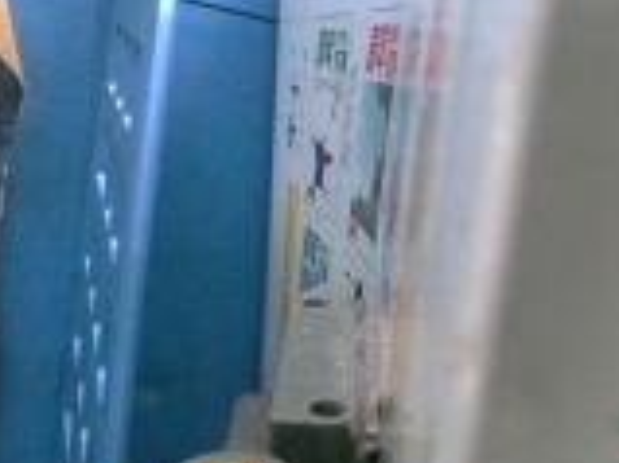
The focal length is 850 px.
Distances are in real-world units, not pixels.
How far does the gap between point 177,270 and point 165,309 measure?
0.010 meters

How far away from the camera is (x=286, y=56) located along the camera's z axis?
0.189m

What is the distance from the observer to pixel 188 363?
0.216 m

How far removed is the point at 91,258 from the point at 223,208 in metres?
0.049

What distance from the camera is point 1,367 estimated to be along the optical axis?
7.79 inches

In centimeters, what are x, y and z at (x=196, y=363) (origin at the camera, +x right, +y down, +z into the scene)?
(-2.9, 3.4, 21.7)

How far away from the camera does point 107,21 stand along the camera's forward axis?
0.185m

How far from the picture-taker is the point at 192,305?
21.3cm

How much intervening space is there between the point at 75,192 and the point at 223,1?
5.4 cm

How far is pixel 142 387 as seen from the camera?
215mm

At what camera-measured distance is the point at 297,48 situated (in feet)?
0.581

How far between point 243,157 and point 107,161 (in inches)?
2.01

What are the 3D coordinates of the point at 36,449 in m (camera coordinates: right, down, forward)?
(-0.066, 0.053, 0.204)

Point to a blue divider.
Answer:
[110, 227]

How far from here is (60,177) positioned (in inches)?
7.55
